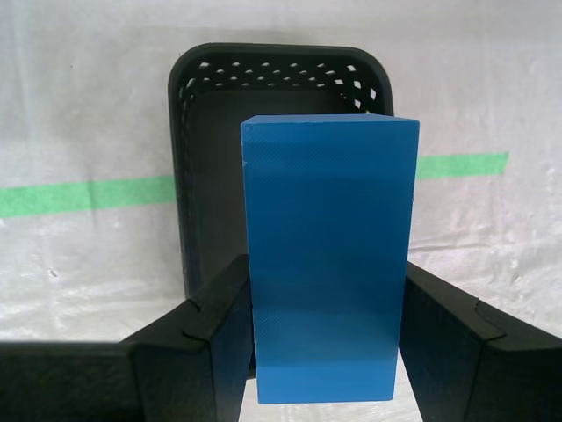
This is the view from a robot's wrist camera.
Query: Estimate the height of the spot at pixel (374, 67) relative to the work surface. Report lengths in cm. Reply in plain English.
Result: It's 5.6cm up.
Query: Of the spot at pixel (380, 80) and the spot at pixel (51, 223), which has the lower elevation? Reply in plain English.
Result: The spot at pixel (51, 223) is lower.
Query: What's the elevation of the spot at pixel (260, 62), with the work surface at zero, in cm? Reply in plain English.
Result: Its height is 4.4cm.
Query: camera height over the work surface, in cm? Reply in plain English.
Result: The camera is at 25.9cm.
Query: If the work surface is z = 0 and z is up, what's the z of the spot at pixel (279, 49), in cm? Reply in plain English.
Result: Its height is 5.7cm.
